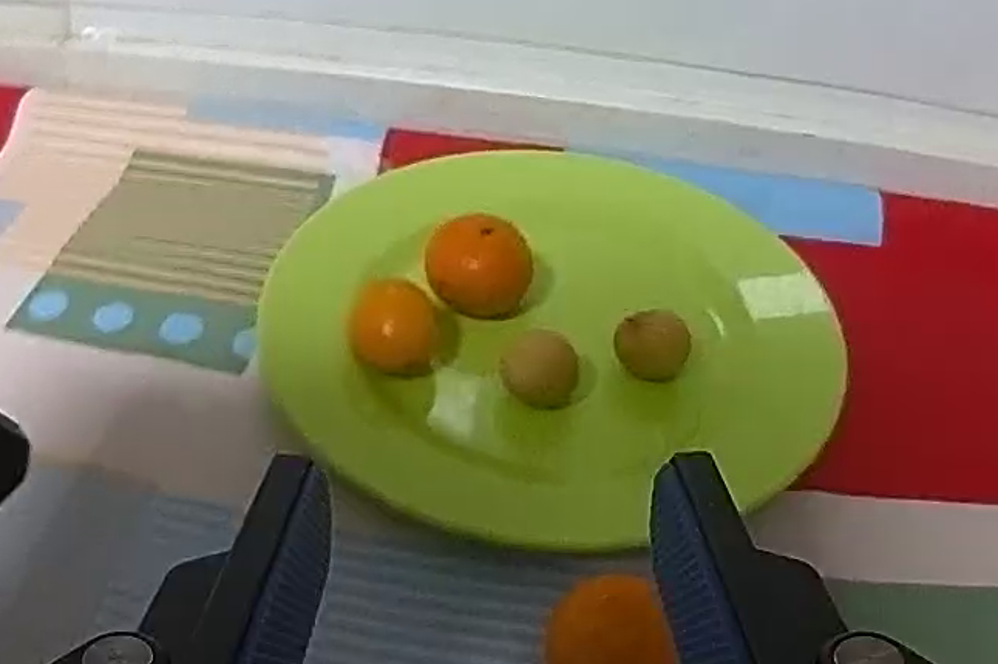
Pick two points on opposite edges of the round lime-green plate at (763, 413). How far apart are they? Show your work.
True size ≈ 21.3 cm
Opposite edges: (257, 329), (846, 374)
Size in pixels = √((846 − 257)² + (374 − 329)²) = 591 px
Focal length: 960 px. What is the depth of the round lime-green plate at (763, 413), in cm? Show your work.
Distance = focal length × true size / size in pixels = 960 × 21.3 / 591 = 34.6 cm
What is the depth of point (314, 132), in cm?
45.1
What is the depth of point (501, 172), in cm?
42.4
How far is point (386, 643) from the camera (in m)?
0.251
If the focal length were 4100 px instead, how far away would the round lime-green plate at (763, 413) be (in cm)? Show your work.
Distance = focal length × true size / size in pixels = 4100 × 21.3 / 591 = 147.8 cm
